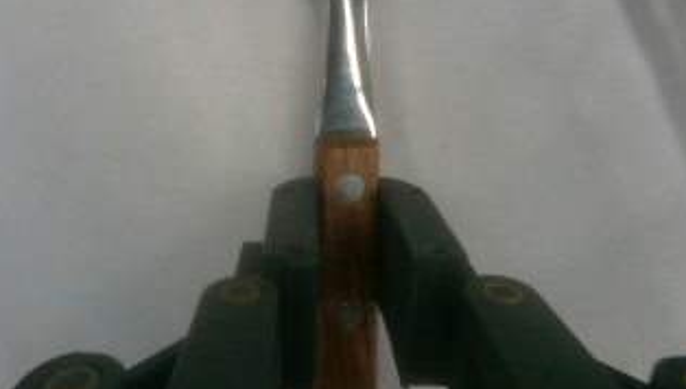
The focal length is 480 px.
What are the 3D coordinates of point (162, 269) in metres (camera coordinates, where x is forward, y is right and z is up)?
(0.114, -0.045, -0.019)

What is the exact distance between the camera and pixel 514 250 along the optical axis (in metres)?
0.127

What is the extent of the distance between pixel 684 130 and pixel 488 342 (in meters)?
0.108

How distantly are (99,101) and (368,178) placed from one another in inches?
2.75

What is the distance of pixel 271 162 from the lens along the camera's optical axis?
11.7 centimetres

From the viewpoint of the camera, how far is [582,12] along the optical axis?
0.126 m

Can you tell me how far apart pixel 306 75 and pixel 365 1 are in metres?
0.022

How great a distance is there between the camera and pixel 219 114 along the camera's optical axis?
4.50 inches

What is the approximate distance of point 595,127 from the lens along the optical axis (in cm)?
12.8

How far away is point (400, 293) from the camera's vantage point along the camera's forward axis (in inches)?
3.00

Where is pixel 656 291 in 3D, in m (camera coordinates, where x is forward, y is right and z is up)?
(0.133, 0.083, -0.026)

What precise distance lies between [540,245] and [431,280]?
0.069 meters

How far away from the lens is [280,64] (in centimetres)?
11.6

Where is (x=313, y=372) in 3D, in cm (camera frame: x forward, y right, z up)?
(7.1, -0.5, -2.7)

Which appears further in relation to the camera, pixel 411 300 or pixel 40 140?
pixel 40 140

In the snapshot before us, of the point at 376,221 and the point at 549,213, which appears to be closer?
the point at 376,221

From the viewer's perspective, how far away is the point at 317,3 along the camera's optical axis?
0.381ft

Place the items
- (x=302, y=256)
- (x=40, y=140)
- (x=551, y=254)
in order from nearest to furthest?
(x=302, y=256), (x=40, y=140), (x=551, y=254)

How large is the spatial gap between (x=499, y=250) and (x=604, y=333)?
1.45 inches

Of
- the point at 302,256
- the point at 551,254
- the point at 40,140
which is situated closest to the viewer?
the point at 302,256

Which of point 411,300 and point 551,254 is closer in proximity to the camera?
point 411,300

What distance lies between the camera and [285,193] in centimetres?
9.3
